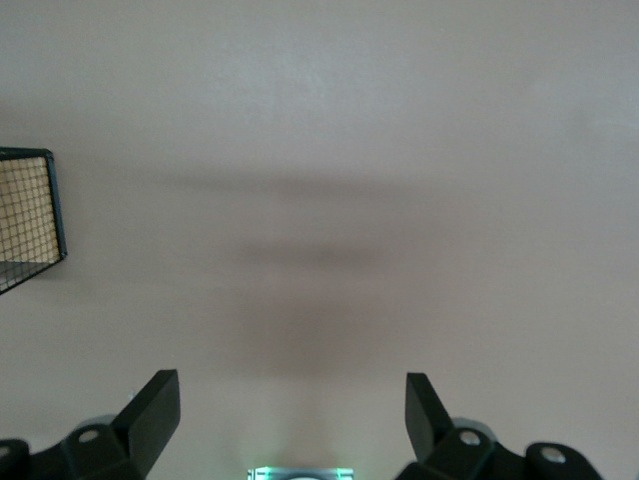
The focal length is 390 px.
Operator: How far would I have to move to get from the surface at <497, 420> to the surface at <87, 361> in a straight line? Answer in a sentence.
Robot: I get 715 millimeters.
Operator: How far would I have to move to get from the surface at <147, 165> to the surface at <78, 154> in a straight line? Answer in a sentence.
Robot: I get 94 millimeters.
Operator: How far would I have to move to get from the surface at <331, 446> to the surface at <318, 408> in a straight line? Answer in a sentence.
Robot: I get 87 millimeters.
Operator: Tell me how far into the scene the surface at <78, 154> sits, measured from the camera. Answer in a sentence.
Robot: I'd estimate 530 millimeters.
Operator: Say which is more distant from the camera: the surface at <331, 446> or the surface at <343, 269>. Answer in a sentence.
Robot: The surface at <331, 446> is deeper.
